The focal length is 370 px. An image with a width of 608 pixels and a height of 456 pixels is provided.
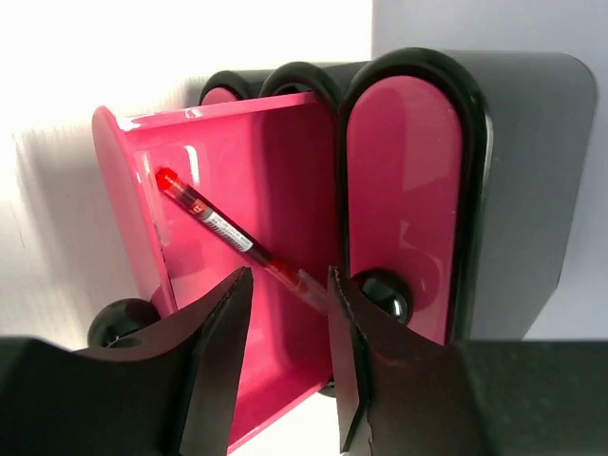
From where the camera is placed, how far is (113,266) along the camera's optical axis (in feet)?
0.739

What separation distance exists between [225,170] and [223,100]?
2.09 inches

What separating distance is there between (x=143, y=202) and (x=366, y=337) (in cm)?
8.5

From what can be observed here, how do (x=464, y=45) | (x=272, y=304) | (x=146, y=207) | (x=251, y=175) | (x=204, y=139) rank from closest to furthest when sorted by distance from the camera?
(x=146, y=207) < (x=204, y=139) < (x=251, y=175) < (x=272, y=304) < (x=464, y=45)

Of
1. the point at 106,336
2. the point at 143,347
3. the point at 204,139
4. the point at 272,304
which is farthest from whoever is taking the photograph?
the point at 272,304

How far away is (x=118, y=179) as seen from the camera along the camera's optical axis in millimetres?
133

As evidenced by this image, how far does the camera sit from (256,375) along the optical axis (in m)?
0.228

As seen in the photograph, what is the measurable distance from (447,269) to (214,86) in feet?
0.533

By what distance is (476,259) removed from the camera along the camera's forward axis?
0.143m

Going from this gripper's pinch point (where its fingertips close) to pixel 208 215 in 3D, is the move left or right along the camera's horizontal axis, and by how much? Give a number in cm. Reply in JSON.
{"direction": "left", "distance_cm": 3.9}

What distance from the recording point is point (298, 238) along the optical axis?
0.716 feet

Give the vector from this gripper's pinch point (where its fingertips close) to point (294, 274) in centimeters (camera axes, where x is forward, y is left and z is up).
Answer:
(7.2, -0.1, -0.7)

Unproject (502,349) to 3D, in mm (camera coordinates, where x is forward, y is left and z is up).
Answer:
(33, -18, -10)

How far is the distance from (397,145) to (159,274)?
0.101 metres

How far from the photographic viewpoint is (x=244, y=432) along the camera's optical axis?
0.655ft

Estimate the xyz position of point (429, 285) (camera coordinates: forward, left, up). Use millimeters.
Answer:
(154, -52, -21)

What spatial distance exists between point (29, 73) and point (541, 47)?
12.73 inches

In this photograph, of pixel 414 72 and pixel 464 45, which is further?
pixel 464 45

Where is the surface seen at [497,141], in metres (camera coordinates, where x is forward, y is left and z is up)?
(0.131, -0.068, 0.033)

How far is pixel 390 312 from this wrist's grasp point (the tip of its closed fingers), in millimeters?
45

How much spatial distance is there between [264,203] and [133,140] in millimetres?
76

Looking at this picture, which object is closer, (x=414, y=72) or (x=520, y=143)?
(x=414, y=72)

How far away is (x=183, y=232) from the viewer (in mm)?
177

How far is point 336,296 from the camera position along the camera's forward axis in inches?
4.41

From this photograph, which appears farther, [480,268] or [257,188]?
[257,188]

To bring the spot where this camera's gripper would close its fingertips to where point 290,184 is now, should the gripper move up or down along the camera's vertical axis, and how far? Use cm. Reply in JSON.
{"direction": "up", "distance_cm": 4.3}

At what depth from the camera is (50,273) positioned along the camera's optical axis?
202 mm
